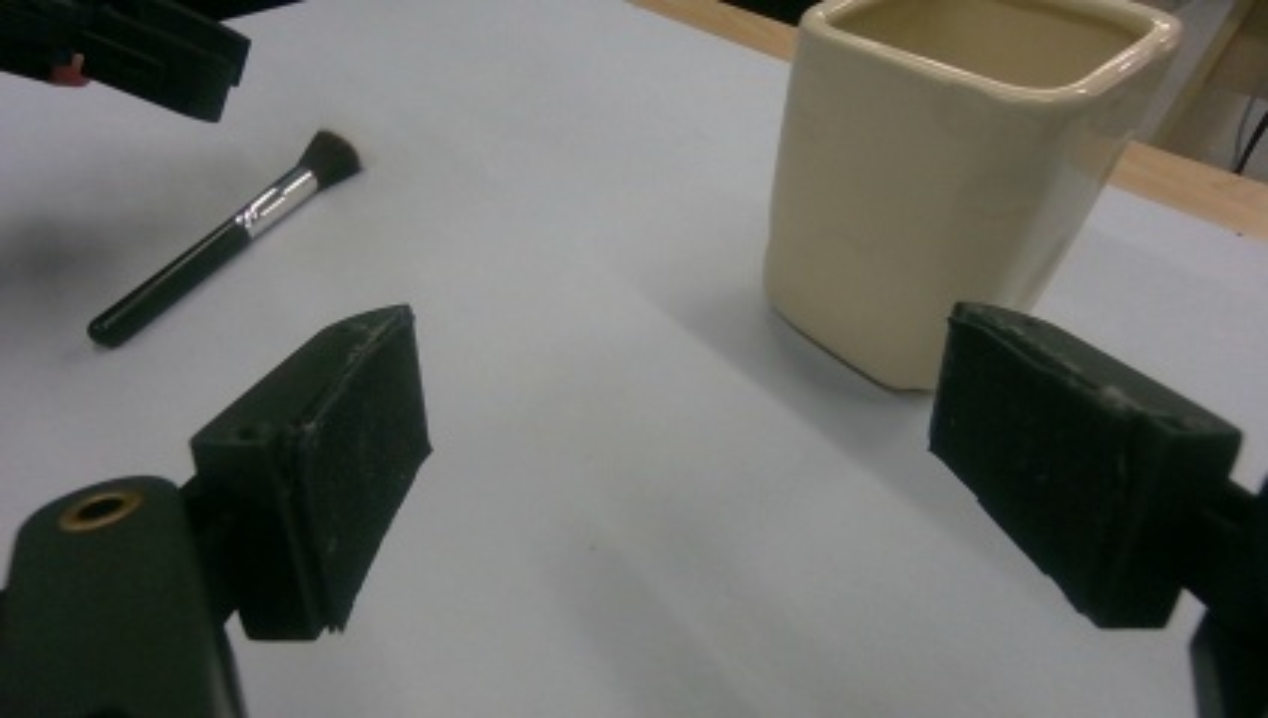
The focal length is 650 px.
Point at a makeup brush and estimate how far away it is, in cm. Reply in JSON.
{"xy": [327, 166], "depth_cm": 32.3}
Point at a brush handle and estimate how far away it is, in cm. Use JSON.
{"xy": [216, 246], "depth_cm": 28.0}
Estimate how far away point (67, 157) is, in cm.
35.8
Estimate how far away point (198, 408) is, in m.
0.229
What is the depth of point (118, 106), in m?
0.399
